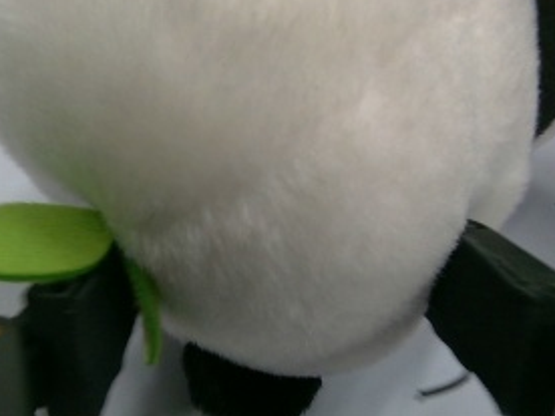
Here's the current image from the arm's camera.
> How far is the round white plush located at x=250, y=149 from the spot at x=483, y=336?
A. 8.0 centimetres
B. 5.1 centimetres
B
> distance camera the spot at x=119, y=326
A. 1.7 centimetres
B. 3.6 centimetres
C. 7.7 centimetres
C
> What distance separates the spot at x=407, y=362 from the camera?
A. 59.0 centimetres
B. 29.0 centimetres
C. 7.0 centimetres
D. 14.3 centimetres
D
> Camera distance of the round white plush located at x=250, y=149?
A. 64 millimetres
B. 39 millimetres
A
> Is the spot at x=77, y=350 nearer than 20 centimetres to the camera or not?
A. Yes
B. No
A
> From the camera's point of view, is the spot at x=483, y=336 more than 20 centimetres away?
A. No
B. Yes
A
